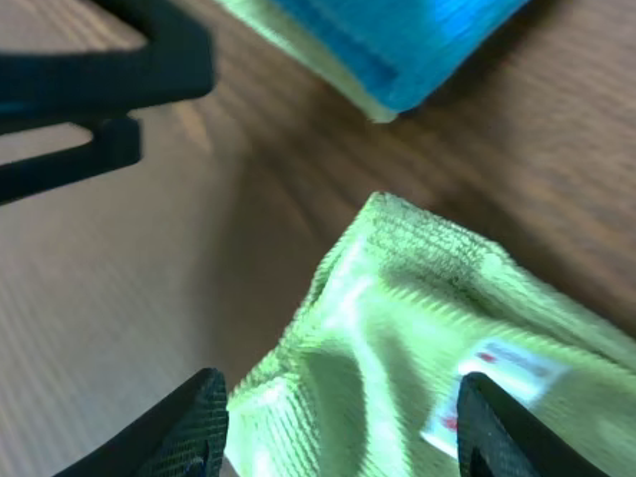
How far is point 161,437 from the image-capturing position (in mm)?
67

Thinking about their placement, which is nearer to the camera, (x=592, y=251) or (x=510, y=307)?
(x=510, y=307)

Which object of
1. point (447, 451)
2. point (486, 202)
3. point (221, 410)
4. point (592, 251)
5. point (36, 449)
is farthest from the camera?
point (36, 449)

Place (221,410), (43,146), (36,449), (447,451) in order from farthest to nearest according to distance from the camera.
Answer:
(43,146), (36,449), (447,451), (221,410)

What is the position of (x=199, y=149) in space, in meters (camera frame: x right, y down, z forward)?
(-0.062, -0.047, 0.249)

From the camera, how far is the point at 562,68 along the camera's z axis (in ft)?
0.651

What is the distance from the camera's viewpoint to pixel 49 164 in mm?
144

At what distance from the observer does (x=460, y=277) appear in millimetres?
136

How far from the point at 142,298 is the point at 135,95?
0.153 metres

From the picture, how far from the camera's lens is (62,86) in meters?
0.081

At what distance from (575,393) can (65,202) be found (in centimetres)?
26.4

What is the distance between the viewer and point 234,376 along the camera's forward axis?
195 mm

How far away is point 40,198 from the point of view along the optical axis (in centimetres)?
27.5

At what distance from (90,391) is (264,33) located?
195 millimetres

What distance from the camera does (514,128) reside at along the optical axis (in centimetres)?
19.5

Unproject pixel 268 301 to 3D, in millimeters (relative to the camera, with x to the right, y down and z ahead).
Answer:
(-21, 27, 203)

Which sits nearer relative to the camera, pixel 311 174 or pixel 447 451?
pixel 447 451

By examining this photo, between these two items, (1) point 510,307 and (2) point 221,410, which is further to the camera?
(1) point 510,307

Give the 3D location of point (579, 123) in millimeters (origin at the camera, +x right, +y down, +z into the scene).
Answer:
(109, -48, 186)

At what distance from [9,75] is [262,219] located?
0.146 m

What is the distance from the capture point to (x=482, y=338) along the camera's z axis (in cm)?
12.2

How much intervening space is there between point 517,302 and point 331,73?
0.138 metres

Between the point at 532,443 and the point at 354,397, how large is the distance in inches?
3.02
